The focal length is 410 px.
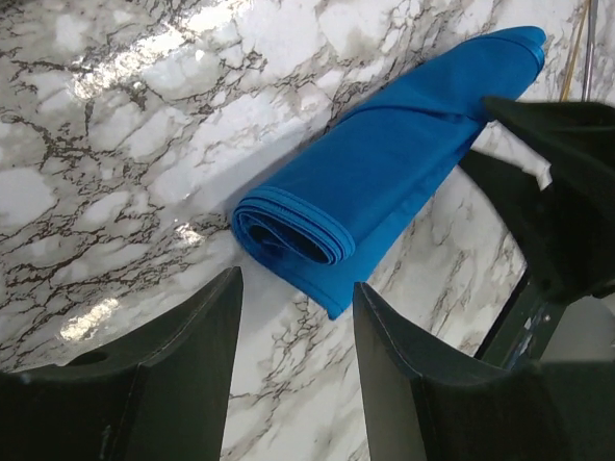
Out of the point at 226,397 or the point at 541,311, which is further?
the point at 541,311

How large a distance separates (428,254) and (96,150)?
0.26 m

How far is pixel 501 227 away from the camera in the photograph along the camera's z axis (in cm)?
42.8

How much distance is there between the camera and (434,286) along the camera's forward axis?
1.174 feet

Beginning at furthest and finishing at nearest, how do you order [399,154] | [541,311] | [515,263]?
[541,311] → [515,263] → [399,154]

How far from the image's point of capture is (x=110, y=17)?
0.578 feet

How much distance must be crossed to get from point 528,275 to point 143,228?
458 mm

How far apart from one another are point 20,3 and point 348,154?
0.15 m

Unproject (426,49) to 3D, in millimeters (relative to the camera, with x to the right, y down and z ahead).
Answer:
(92, -140, 315)

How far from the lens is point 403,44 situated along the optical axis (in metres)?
0.30

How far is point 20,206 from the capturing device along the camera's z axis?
0.16m

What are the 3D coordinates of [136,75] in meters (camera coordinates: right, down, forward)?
(-0.077, -0.070, 0.185)

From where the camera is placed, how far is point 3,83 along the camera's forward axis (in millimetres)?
156

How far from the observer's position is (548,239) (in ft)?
0.81

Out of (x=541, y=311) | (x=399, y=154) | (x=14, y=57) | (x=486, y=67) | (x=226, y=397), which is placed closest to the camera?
(x=226, y=397)

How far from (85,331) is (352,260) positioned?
0.13 metres

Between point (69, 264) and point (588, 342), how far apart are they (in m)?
0.79

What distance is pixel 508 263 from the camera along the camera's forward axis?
448 millimetres

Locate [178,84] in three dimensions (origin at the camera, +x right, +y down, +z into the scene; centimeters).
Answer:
(-6.2, -7.0, 19.8)

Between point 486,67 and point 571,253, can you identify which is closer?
point 571,253

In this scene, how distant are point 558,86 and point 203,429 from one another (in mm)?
547

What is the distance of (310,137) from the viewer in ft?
0.83

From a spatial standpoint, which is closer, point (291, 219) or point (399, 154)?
point (291, 219)
